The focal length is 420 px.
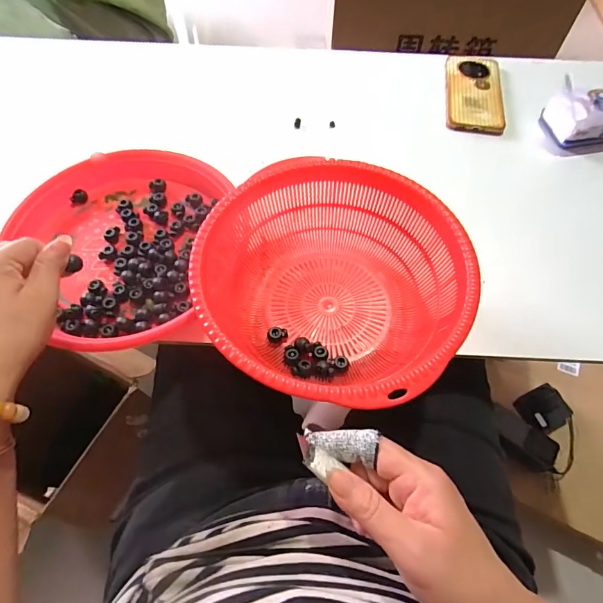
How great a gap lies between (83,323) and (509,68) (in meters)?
0.689

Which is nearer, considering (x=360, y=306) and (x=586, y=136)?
(x=360, y=306)

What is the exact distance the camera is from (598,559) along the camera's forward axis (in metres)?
0.727

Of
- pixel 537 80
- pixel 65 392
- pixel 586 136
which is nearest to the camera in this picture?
pixel 586 136

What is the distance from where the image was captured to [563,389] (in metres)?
0.839

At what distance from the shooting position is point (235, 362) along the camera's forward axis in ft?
0.996

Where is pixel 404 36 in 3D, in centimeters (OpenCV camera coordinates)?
(26.2, -67.4, 105.9)

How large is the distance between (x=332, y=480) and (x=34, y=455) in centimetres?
66.2

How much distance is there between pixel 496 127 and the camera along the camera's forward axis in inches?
21.90

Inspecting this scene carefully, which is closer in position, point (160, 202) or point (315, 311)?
point (315, 311)

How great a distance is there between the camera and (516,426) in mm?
760

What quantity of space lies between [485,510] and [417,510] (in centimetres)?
22.5

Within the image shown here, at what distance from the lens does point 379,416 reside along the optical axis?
42.3cm

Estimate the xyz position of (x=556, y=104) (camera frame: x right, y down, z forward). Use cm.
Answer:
(33.6, -26.0, 54.7)

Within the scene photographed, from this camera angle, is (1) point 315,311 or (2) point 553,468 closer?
(1) point 315,311

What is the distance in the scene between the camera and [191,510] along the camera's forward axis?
1.196 feet

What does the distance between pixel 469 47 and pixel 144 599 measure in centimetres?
128.5

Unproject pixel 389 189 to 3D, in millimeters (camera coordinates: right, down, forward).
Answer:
(83, -106, 394)

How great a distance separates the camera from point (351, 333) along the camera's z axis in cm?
40.3

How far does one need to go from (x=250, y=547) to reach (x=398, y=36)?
1184 mm

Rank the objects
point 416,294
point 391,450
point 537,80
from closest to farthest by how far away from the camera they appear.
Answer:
point 391,450, point 416,294, point 537,80

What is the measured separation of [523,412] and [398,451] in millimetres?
681

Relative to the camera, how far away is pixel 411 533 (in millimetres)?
216
